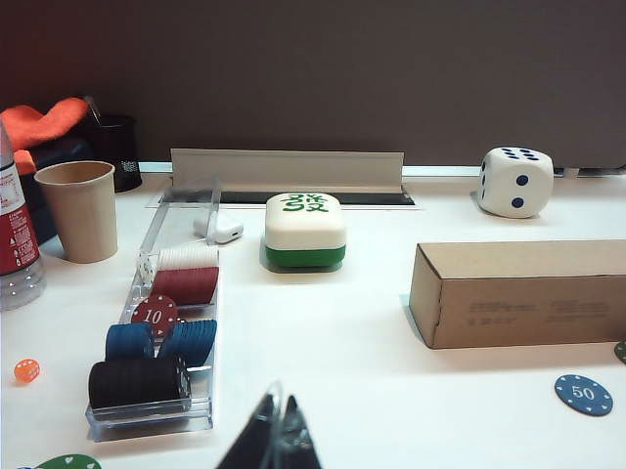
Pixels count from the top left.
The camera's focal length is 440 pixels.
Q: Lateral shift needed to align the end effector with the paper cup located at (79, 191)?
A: Left: 230 mm
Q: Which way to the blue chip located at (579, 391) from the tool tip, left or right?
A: Right
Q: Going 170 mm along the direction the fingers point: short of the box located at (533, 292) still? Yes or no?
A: Yes
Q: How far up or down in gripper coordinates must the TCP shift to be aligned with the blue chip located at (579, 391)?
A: Down: 181 mm
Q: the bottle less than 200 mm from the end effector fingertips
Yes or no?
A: No
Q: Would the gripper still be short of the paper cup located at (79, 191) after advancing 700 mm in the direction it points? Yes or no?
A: No
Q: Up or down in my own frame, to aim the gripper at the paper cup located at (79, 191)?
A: Down
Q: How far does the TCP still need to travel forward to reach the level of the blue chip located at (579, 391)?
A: 170 mm
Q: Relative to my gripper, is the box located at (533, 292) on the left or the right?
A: Right
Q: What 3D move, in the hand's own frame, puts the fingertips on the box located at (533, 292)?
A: Right: 176 mm; down: 133 mm; forward: 226 mm
